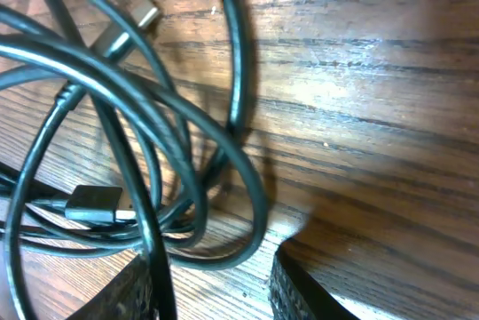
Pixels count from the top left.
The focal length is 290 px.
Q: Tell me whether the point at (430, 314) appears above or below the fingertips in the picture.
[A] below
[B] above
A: [A]
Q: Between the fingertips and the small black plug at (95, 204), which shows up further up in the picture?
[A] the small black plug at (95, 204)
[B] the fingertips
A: [A]
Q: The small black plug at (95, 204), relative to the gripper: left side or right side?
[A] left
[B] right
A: [A]
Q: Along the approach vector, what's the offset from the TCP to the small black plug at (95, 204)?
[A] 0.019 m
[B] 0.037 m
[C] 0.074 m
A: [A]
